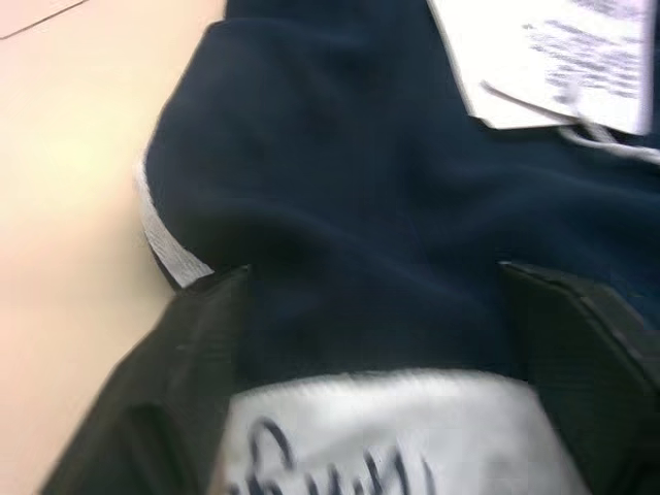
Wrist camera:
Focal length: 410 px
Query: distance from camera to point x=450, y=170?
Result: 11.7 cm
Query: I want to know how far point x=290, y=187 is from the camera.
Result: 10.9 cm
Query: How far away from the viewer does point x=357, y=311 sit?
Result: 9.2 cm
